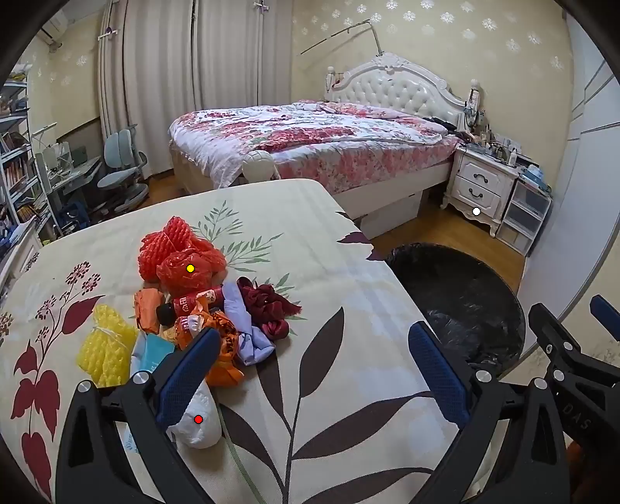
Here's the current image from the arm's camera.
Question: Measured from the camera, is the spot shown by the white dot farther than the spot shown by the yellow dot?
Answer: yep

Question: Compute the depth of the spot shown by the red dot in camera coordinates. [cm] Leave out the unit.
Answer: 10.5

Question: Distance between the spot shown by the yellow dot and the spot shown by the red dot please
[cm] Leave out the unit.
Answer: 13.6

